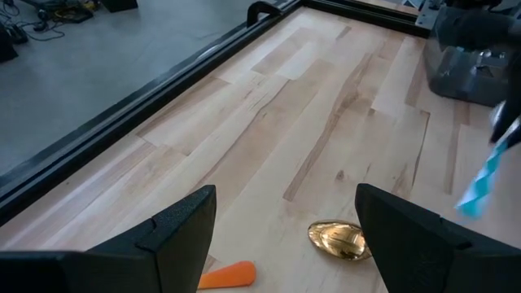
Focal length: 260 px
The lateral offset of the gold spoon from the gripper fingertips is 65 millimeters to the right.
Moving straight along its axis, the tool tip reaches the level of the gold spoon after 129 millimeters.
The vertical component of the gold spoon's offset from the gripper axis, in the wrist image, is 121 millimeters down.
